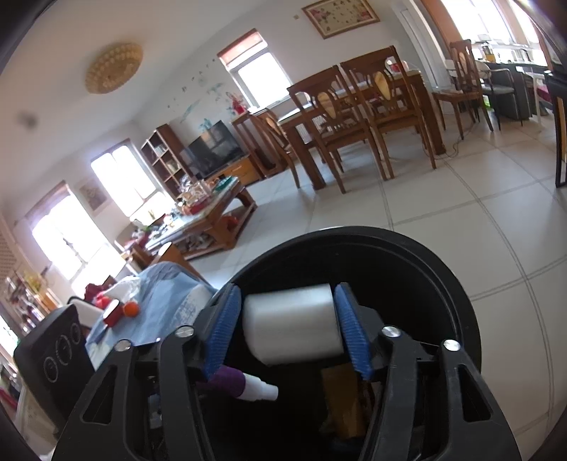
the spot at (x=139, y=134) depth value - 408 centimetres
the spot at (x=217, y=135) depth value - 358 centimetres
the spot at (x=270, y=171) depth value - 359 centimetres
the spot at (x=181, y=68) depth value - 305 centimetres
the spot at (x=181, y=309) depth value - 34 centimetres
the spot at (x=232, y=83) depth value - 318 centimetres
